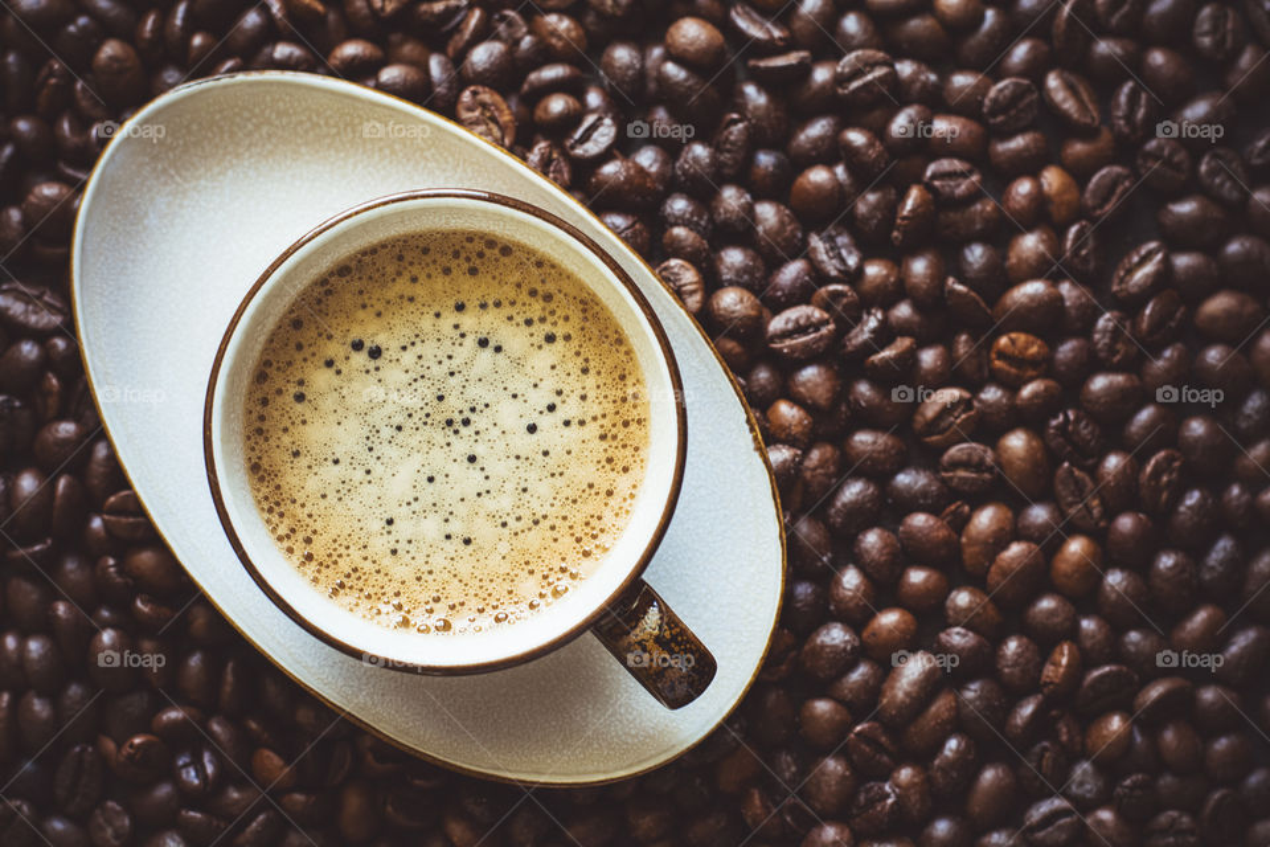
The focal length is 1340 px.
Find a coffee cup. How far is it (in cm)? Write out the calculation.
Pixel: (490, 463)
Edges: (263, 273), (708, 682)
Apparent size = sqrt((708 - 263)**2 + (682 - 273)**2) = 604 px
True size ~ 9.7 cm
Distance from the camera = focal length * true size / apparent size = 1340 * 9.7 / 604 = 21.5 cm
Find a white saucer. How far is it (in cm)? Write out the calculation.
Pixel: (168, 338)
Edges: (121, 131), (703, 735)
Apparent size = sqrt((703 - 121)**2 + (735 - 131)**2) = 839 px
True size ~ 14.2 cm
Distance from the camera = focal length * true size / apparent size = 1340 * 14.2 / 839 = 22.7 cm
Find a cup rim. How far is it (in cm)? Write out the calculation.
Pixel: (651, 537)
Edges: (203, 442), (687, 426)
Apparent size = sqrt((687 - 203)**2 + (442 - 426)**2) = 484 px
True size ~ 7.4 cm
Distance from the camera = focal length * true size / apparent size = 1340 * 7.4 / 484 = 20.5 cm
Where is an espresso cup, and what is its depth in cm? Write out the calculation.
Pixel: (593, 594)
Edges: (275, 261), (696, 694)
Apparent size = sqrt((696 - 275)**2 + (694 - 261)**2) = 604 px
True size ~ 9.4 cm
Distance from the camera = focal length * true size / apparent size = 1340 * 9.4 / 604 = 20.9 cm
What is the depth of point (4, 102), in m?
0.263
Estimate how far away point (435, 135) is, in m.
0.224
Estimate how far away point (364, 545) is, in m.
0.220
